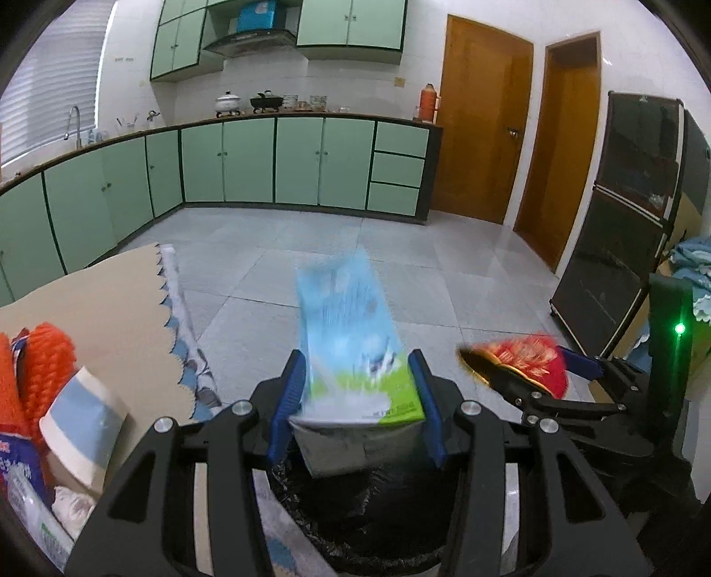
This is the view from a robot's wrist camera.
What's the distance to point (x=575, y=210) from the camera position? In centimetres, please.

approx. 157.4 centimetres

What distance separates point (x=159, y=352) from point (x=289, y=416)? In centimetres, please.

approx. 17.5 centimetres

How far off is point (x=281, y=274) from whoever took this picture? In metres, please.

approx. 1.257 metres

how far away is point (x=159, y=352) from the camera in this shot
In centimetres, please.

approx. 18.5 centimetres

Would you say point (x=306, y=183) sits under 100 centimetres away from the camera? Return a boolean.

false

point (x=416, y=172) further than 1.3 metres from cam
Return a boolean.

true

